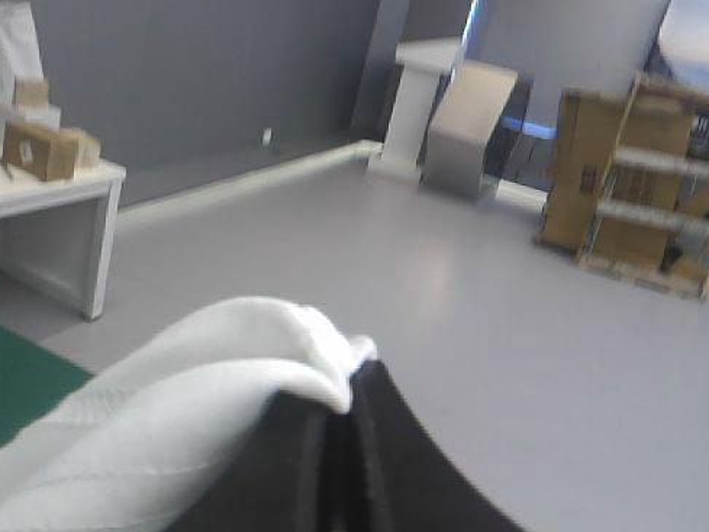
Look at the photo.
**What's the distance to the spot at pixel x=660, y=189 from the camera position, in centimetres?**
around 411.1 centimetres

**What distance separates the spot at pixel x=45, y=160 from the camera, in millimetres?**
around 2161 millimetres

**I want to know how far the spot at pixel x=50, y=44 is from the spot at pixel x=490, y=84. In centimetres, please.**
around 297.4 centimetres

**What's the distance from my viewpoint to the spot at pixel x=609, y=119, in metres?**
around 4.109 metres

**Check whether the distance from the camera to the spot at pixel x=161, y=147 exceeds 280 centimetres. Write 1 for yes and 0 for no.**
1

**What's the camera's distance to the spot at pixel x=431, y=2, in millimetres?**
around 5398 millimetres

